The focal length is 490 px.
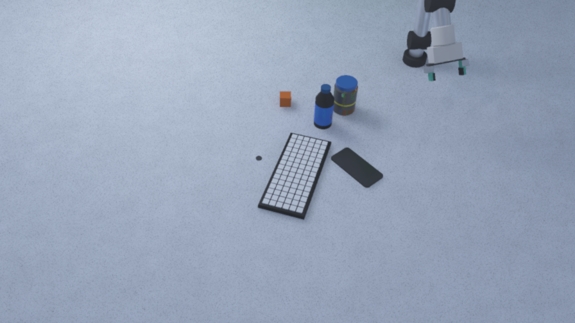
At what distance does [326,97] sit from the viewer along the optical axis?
146.8 centimetres

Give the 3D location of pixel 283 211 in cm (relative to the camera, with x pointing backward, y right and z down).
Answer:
(-130.7, -1.1, 13.2)

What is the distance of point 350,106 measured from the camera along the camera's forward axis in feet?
5.131

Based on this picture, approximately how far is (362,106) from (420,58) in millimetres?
323

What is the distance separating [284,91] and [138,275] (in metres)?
0.751

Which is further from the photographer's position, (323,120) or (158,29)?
(158,29)

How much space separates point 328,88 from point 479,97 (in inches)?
22.42

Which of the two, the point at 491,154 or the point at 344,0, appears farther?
the point at 344,0

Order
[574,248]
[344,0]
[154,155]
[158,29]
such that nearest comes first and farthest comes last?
[574,248]
[154,155]
[158,29]
[344,0]

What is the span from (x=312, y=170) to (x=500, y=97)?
0.745 meters

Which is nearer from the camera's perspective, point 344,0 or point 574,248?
point 574,248

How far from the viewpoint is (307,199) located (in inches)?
52.55

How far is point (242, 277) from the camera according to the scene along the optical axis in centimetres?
118.5

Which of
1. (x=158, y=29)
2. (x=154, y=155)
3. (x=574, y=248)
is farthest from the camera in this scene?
(x=158, y=29)

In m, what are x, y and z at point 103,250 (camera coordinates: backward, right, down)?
(-1.229, -0.459, 0.223)

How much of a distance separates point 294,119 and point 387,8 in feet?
2.671

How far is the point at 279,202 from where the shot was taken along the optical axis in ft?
4.341

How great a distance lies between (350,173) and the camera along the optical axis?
4.627 ft

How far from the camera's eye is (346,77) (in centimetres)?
154.5

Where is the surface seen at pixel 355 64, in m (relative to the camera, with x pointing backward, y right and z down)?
(-1.790, 0.246, -0.353)

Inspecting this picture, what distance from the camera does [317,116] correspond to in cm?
151.9

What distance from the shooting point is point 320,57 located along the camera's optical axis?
71.52 inches

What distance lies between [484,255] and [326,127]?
59.2 centimetres
